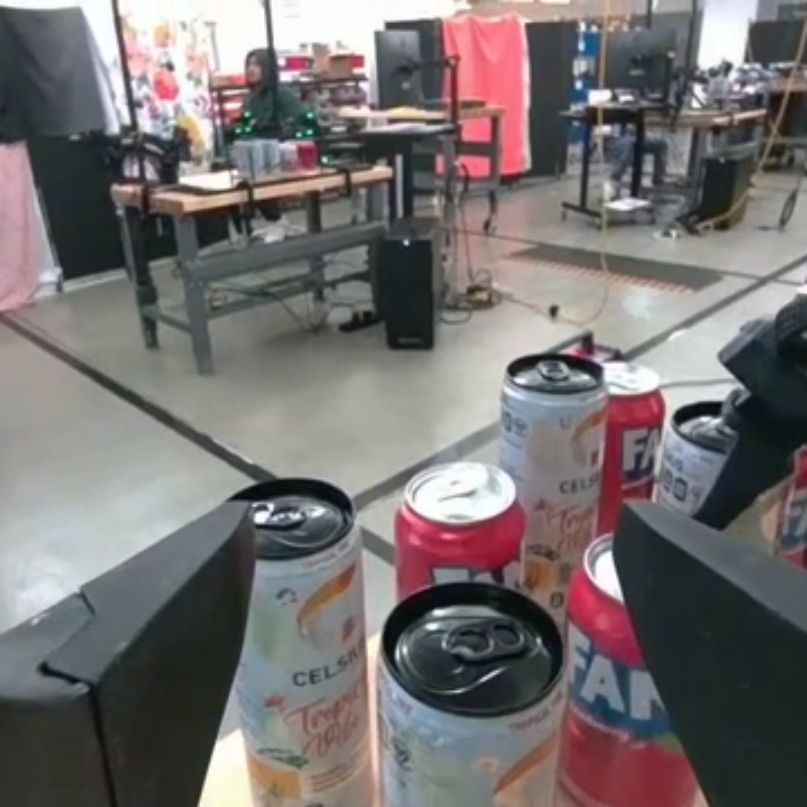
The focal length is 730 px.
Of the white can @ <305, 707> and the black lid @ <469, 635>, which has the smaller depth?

Looks like the black lid.

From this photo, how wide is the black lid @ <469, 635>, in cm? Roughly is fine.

Maybe 5 cm.

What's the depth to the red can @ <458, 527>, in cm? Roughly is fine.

I'd say 33 cm.

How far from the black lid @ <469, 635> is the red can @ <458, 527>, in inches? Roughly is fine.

It comes to 4 in.

